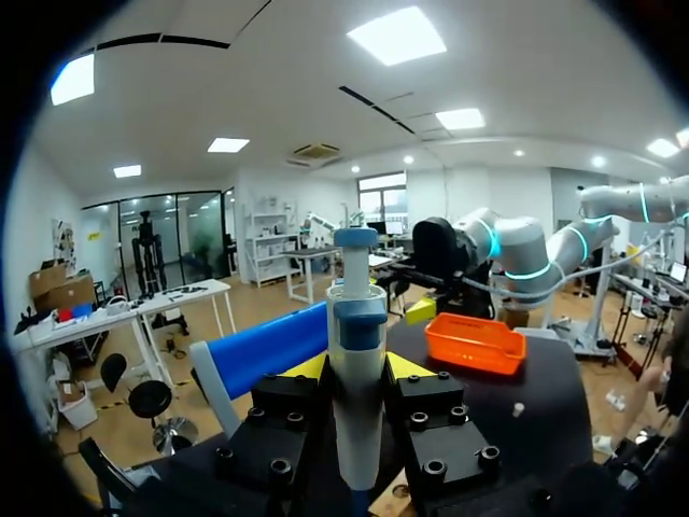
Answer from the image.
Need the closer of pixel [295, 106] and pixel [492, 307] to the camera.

Pixel [492, 307] is in front.

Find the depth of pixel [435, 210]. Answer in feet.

17.2 feet, roughly.

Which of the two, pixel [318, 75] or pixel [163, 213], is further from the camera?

That's pixel [163, 213].

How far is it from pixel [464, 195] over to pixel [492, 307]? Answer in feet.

12.9 feet

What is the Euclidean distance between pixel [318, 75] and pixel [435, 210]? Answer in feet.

Roughly 14.3 feet in a straight line.

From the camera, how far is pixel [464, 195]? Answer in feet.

About 15.2 feet from the camera.

